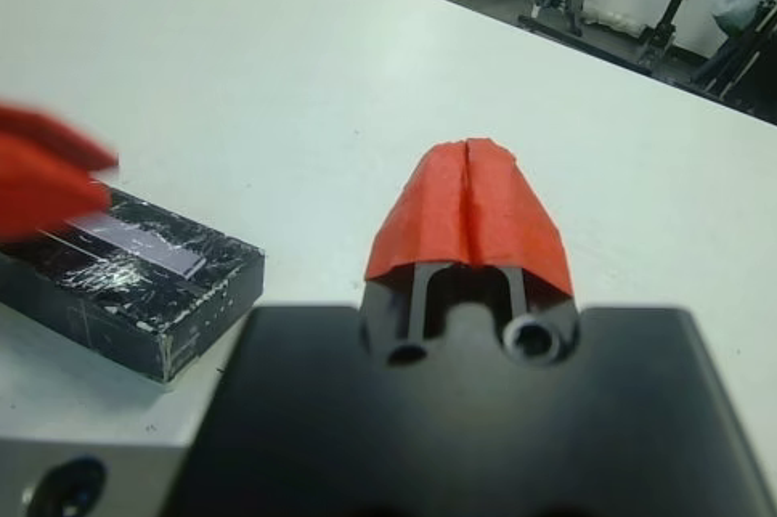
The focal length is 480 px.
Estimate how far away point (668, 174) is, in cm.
40.4
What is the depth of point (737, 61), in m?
2.207
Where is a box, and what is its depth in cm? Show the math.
Location: (142, 284)
Edges: (65, 335), (128, 196)
Apparent size = √((128 - 65)² + (335 - 196)²) = 153 px
Physical size ≈ 5.7 cm
Distance from the camera = focal length × physical size / apparent size = 480 × 5.7 / 153 = 17.9 cm
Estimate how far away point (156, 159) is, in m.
0.266
